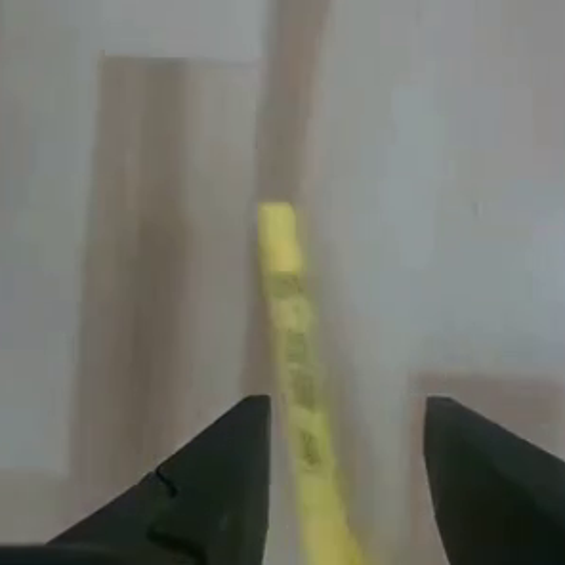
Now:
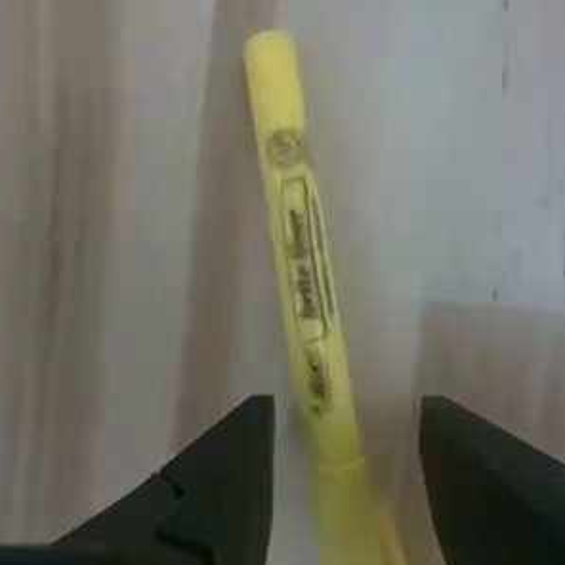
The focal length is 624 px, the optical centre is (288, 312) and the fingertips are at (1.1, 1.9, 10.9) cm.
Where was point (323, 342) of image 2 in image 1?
[311, 422]
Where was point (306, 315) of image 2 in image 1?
[297, 403]
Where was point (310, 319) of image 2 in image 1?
[300, 406]
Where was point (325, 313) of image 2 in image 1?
[311, 403]
